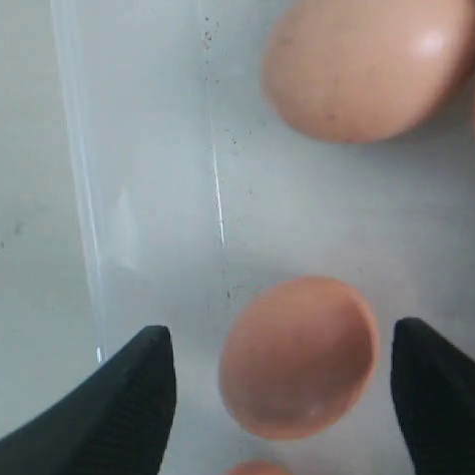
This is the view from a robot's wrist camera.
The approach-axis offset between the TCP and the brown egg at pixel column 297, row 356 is 0.013m.
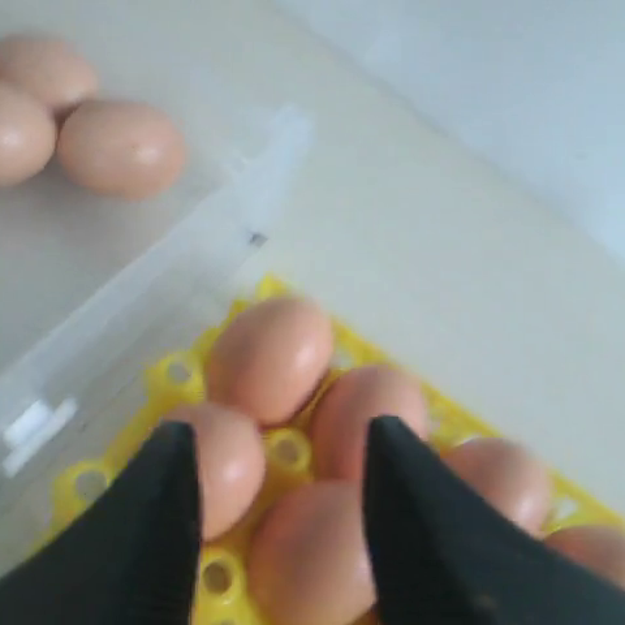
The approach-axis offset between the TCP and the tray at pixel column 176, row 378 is 0.104m.
